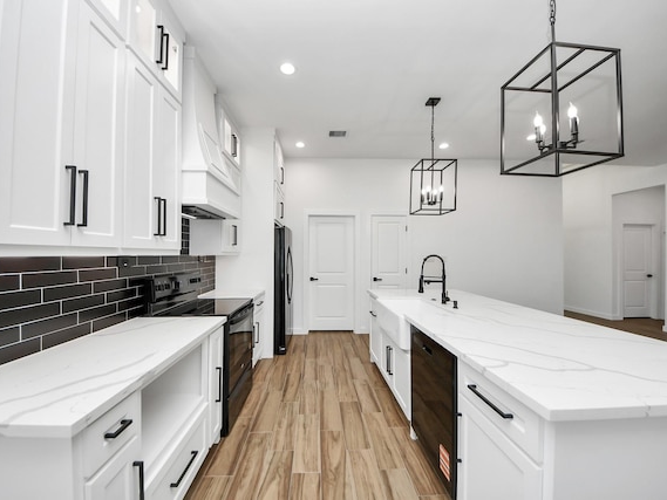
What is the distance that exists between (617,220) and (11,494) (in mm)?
8182

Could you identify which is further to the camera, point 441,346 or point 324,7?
point 324,7

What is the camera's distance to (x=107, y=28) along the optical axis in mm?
1252

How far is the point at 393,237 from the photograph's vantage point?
5.04m

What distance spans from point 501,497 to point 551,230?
5385mm

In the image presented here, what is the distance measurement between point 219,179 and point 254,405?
75.0 inches

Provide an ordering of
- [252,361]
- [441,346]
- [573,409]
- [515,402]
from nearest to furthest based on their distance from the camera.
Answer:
[573,409]
[515,402]
[441,346]
[252,361]

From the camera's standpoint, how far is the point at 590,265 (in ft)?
20.6

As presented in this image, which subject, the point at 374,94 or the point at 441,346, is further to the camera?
the point at 374,94

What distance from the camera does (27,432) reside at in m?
0.71

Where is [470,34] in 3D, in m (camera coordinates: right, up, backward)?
(0.97, 1.53, -2.18)

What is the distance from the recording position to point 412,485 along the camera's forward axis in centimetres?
169

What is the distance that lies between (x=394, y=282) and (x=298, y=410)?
2.93 meters

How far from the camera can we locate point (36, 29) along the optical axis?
2.99 ft

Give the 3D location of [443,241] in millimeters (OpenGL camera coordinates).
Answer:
(1827, 137, -5113)

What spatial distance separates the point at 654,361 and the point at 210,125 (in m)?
3.07

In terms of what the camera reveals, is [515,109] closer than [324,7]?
No

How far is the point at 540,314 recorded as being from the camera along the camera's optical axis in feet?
6.96

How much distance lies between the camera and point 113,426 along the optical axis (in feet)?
2.96

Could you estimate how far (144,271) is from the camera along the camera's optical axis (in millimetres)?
2163

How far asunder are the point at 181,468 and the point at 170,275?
56.1 inches

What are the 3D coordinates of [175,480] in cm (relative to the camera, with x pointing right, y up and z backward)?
(-72, -105, -135)

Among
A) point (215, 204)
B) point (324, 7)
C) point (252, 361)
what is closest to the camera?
point (324, 7)
